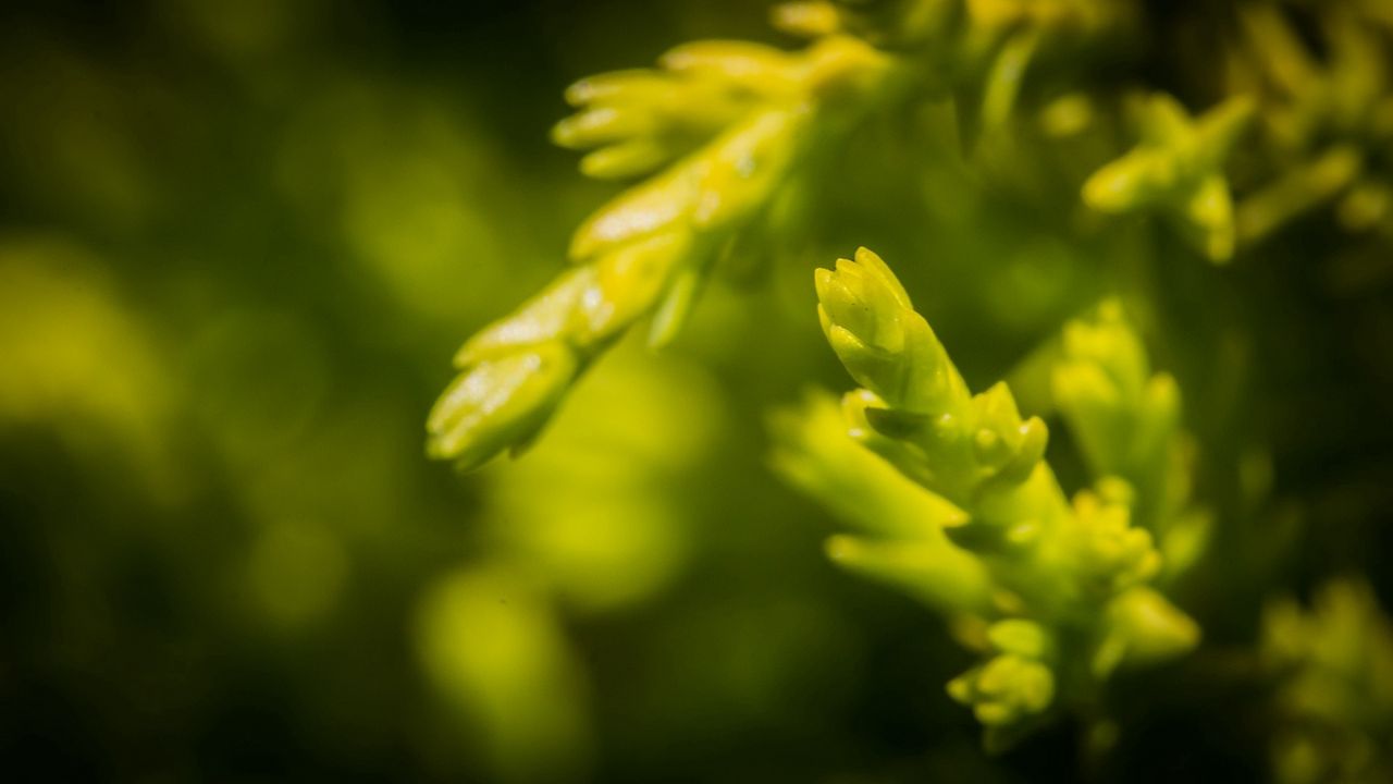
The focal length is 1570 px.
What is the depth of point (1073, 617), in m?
0.042
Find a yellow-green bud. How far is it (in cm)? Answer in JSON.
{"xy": [498, 403], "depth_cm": 4.2}
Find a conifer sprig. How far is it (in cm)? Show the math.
Pixel: (979, 512)
Edge pixels: (816, 273), (1105, 680)
Size in pixels = √((1105 − 816)² + (680 − 273)²) = 499 px
Real size ≈ 1.3 cm
Depth = focal length × real size / size in pixels = 1570 × 1.3 / 499 = 4.1 cm
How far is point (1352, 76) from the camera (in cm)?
4.9
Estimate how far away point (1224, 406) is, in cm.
4.8
